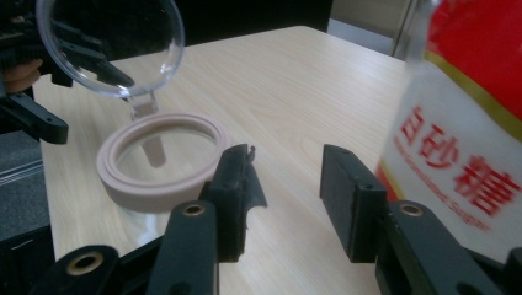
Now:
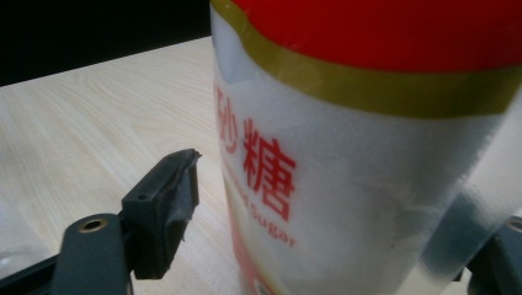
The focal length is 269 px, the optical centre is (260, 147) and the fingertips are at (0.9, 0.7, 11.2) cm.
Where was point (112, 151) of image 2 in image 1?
[242, 131]
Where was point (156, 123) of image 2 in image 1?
[271, 111]
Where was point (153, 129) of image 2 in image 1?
[269, 116]
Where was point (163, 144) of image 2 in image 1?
[282, 131]
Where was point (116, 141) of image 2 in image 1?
[242, 122]
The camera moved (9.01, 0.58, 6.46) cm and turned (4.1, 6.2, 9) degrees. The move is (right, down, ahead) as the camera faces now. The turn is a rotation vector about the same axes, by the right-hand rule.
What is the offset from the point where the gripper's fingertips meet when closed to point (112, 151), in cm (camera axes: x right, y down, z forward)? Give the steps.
Same point in image 1: (242, 131)
Lens distortion: small
Without the rotation = (242, 131) rotated by (-4.1, -6.2, -9) degrees = (212, 155)
Shift in x = 212 - 112 = 100 px
Pixels from centre = 212 - 260 = -48 px
Depth = (focal length * move right - pixels from centre * move ahead) / shift = (269 * 9.01 - (-48) * 6.46) / 100 = (2423.69 - (-310.08)) / 100 = 2733.77 / 100 = 27.3 cm
Right of the camera = (x - centre x) * depth / focal length = (112 - 260) * 27.3 / 269 = -15.0 cm
Down from the camera = (y - centre y) * depth / focal length = (151 - 147) * 27.3 / 269 = 0.4 cm
From the fingertips = (right, down, depth) - fingertips = (-15.0, 0.4, 27.3) - (0.9, 0.7, 11.2) = (-15.9, -0.3, 16.1) cm
Is that point where the fingertips would close? no
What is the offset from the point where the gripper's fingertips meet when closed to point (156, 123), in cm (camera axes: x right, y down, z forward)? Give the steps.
Same point in image 1: (271, 111)
Lens distortion: small
Without the rotation = (271, 111) rotated by (-4.1, -6.2, -9) degrees = (238, 131)
Shift in x = 238 - 156 = 82 px
Pixels from centre = 238 - 260 = -22 px
Depth = (focal length * move right - pixels from centre * move ahead) / shift = (269 * 9.01 - (-22) * 6.46) / 82 = (2423.69 - (-142.12)) / 82 = 2565.81 / 82 = 31.3 cm
Right of the camera = (x - centre x) * depth / focal length = (156 - 260) * 31.3 / 269 = -12.1 cm
Down from the camera = (y - centre y) * depth / focal length = (123 - 147) * 31.3 / 269 = -2.8 cm
From the fingertips = (right, down, depth) - fingertips = (-12.1, -2.8, 31.3) - (0.9, 0.7, 11.2) = (-13.0, -3.5, 20.1) cm
Is that point where the fingertips would close? no
